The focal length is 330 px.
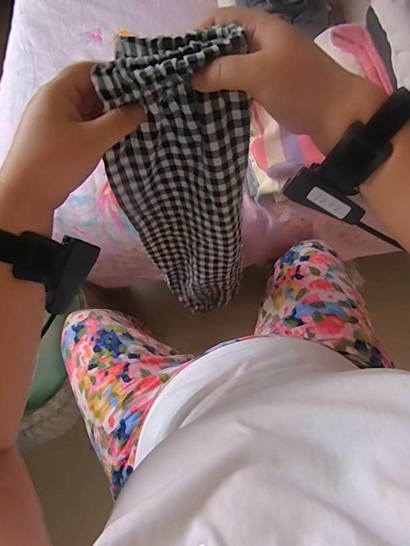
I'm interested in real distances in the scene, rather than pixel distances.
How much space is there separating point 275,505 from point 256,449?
0.103 feet

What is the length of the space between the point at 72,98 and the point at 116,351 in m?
0.391

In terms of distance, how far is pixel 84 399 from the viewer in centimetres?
51.4

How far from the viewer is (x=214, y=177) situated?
1.112 ft

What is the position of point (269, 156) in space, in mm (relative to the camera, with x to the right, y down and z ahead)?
(112, -204, 582)

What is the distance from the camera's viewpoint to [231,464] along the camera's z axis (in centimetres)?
20.1

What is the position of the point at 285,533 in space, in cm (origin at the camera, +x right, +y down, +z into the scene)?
(4.2, 13.4, 17.1)

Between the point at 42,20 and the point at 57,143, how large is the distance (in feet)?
3.099

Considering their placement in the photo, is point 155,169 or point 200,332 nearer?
point 155,169

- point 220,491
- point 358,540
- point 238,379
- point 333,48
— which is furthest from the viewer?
point 333,48

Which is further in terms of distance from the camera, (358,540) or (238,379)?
(238,379)

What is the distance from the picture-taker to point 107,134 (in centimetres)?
25.9

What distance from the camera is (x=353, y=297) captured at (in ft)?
1.793

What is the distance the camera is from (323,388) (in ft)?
0.812

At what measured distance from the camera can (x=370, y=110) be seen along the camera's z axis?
0.238m

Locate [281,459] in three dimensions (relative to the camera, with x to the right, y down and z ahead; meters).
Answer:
(0.047, 0.114, 0.203)

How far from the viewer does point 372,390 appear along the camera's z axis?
0.755 ft

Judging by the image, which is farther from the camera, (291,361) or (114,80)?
(291,361)

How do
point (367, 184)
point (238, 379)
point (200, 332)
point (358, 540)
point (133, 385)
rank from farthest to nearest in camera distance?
1. point (200, 332)
2. point (133, 385)
3. point (238, 379)
4. point (367, 184)
5. point (358, 540)

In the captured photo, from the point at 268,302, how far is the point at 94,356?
327 mm

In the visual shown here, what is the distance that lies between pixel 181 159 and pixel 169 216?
0.376ft

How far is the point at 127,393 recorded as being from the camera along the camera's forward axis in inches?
18.97

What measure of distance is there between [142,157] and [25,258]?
0.497 ft
